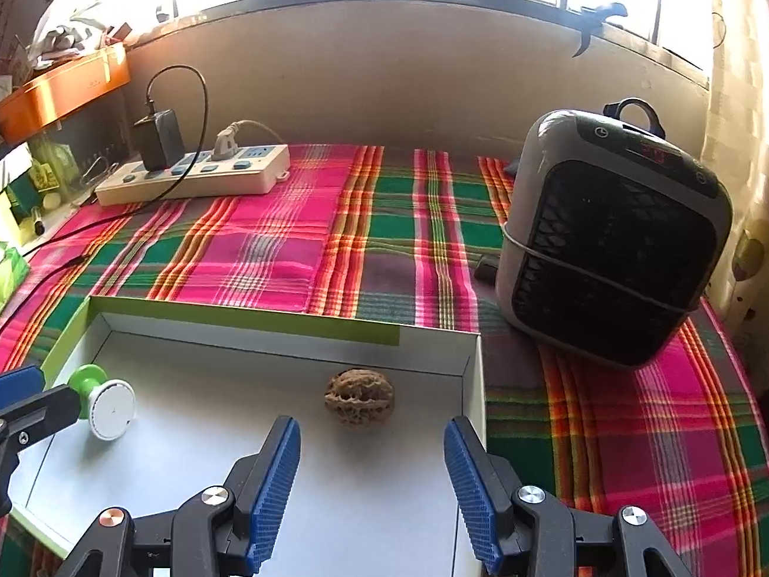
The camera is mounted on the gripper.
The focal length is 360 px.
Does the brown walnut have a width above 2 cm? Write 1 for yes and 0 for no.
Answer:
1
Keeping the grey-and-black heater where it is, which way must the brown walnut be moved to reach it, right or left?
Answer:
Right
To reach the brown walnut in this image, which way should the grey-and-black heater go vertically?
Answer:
Down
